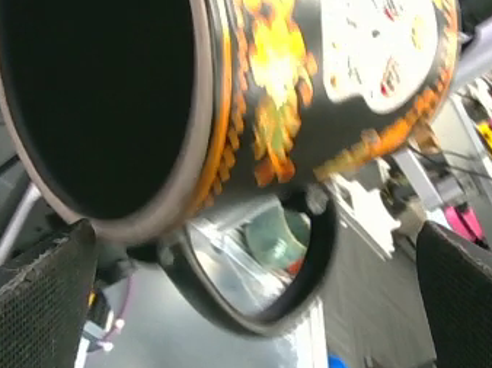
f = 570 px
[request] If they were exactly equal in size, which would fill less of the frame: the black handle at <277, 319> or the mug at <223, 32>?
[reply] the black handle
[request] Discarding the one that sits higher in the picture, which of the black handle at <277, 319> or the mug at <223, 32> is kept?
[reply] the black handle
